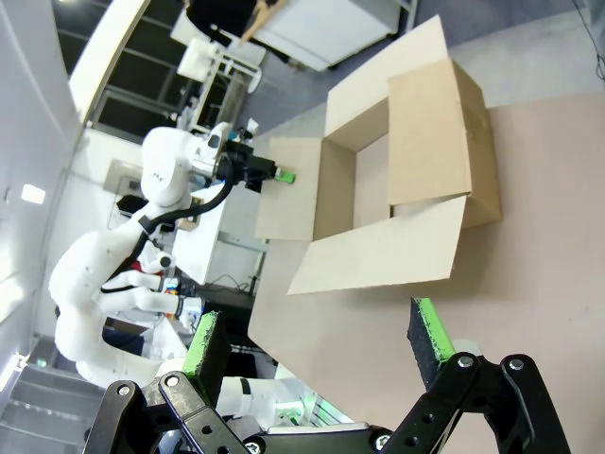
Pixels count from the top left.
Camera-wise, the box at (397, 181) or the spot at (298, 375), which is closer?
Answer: box at (397, 181)
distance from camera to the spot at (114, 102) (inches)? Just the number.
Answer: 178.7
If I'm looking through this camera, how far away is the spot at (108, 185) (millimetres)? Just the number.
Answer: 4523
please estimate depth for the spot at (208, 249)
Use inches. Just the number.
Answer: 68.9
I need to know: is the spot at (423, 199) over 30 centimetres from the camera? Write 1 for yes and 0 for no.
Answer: 1
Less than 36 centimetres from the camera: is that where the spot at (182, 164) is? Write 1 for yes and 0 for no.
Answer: 0
